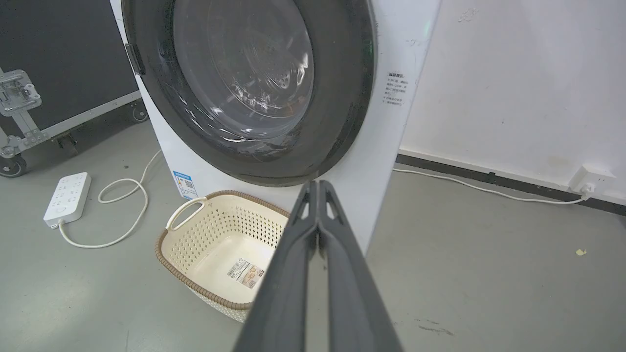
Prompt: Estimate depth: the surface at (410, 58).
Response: 13.0 in.

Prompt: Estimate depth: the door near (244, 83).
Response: 19.7 in.

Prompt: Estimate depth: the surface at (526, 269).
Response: 25.6 in.

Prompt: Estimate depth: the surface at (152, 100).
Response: 20.9 in.

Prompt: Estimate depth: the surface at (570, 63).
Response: 25.8 in.

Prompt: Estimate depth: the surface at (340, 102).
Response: 14.4 in.

